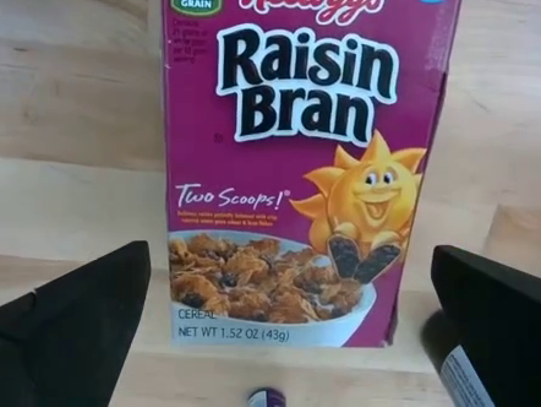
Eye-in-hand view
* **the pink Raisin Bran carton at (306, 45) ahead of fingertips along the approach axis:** 1 centimeter
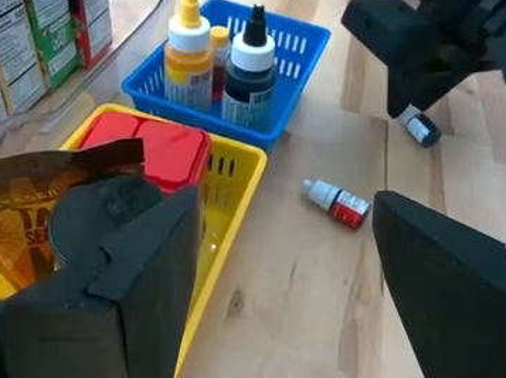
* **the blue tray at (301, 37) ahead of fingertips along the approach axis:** 30 centimeters
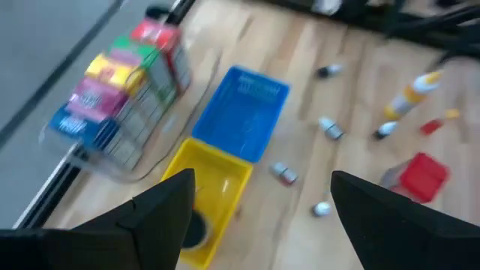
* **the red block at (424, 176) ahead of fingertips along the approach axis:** 19 centimeters
